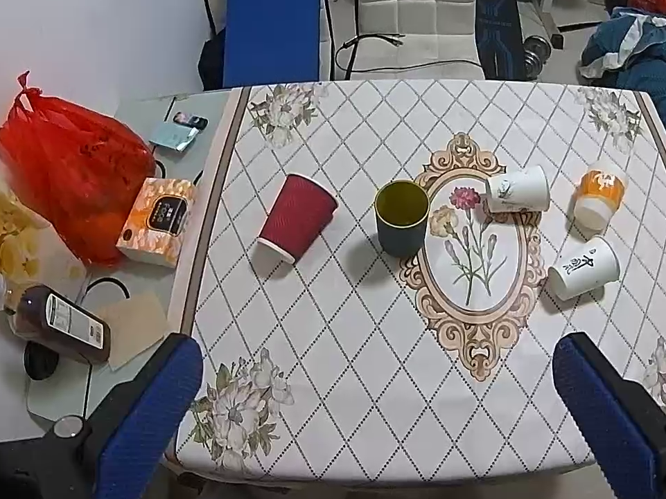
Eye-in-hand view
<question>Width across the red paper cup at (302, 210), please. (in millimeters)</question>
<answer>Roughly 78 mm.</answer>
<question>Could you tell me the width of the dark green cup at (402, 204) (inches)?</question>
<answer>The dark green cup at (402, 204): about 2.7 in.</answer>
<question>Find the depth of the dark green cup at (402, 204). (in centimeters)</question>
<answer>Roughly 57.0 cm.</answer>
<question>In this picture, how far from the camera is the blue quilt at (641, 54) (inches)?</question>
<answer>58.0 in or so.</answer>
